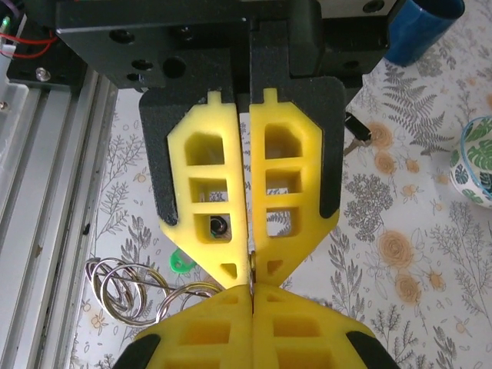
gripper-frame vertical shift to the mug located at (423,21) ... Up by 10 centimetres.
left or right the mug located at (423,21) ... Right.
tool tip to the mug located at (423,21) along axis ... 36 centimetres.
